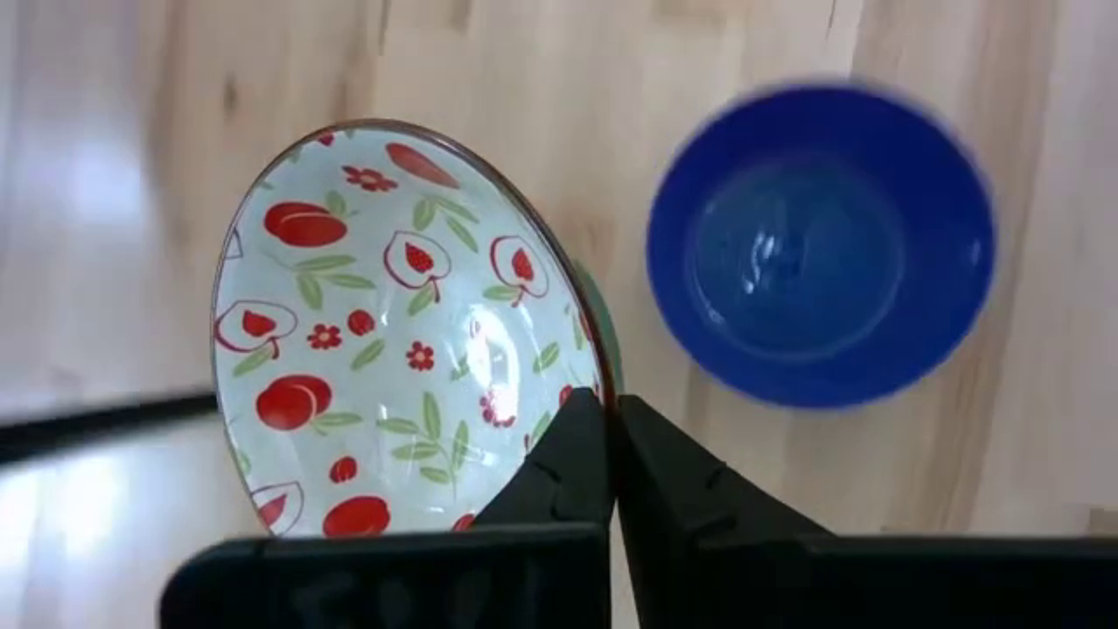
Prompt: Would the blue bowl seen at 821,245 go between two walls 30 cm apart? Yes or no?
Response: yes

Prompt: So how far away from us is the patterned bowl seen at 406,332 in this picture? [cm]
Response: around 16.4 cm

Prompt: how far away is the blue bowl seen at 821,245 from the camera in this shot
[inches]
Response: around 10.0 in

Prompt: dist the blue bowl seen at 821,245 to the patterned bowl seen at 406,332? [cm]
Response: around 19.0 cm

